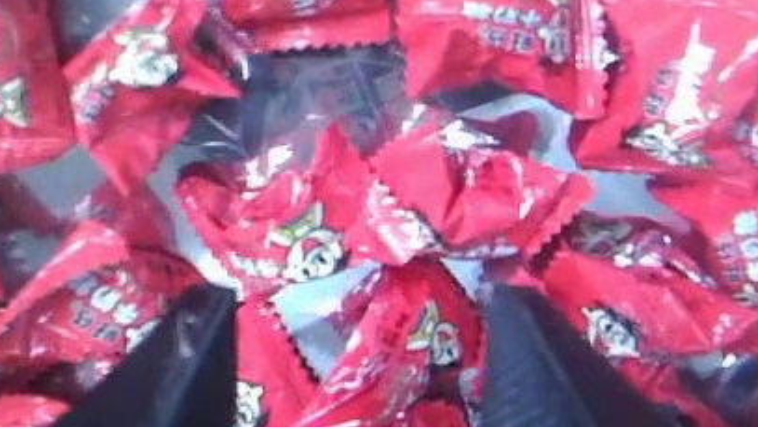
Should the jaws be shifted right to match up with the red candies seen at <494, 25>?
Yes

